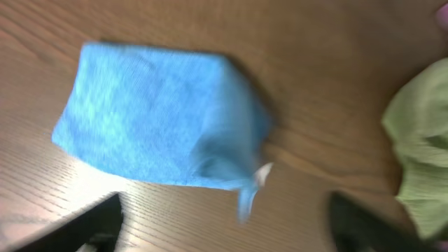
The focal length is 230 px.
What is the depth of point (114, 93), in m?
0.286
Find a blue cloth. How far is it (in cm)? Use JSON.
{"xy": [164, 122], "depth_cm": 29.2}
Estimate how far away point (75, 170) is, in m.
0.292
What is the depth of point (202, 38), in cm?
28.9
